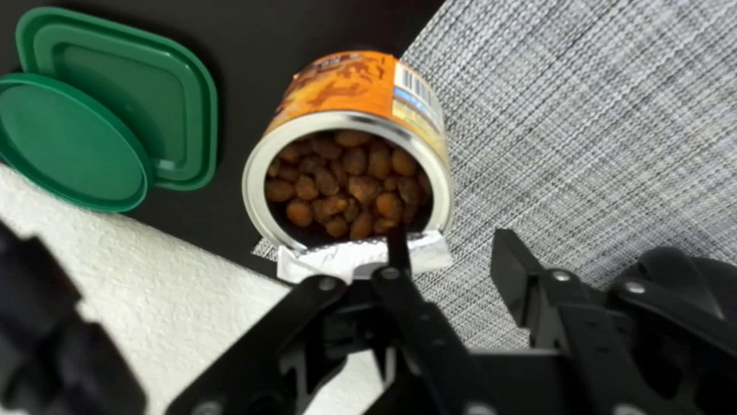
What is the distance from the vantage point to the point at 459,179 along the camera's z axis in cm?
23.8

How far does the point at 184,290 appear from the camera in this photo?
0.32 metres

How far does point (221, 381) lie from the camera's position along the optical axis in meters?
0.08

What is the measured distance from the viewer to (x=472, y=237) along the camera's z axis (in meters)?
0.27

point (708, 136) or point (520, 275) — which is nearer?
point (520, 275)

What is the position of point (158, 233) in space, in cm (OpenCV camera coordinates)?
(-14.4, 1.6, 28.6)

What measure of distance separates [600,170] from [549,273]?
12.6 cm

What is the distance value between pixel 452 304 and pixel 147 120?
0.23 m

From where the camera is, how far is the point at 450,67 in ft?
0.64

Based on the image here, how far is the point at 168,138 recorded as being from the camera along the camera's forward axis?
231 millimetres

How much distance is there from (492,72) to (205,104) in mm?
141

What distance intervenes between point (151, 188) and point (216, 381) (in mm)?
210

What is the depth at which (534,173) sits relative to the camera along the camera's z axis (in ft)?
0.76

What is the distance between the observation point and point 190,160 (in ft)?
0.78

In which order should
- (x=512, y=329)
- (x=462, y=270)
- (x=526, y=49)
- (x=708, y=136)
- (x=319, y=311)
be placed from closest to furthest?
(x=319, y=311), (x=526, y=49), (x=708, y=136), (x=462, y=270), (x=512, y=329)

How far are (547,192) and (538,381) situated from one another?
0.17 m

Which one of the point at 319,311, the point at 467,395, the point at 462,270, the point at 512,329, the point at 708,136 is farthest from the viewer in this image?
the point at 512,329

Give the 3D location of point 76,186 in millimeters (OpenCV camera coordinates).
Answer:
(-180, -14, 259)

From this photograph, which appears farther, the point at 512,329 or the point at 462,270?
the point at 512,329

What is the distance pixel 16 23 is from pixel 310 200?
0.16 meters

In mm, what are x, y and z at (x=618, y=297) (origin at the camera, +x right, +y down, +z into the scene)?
(69, 25, 118)

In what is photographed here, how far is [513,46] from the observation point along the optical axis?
0.19m

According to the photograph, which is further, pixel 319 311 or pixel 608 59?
pixel 608 59
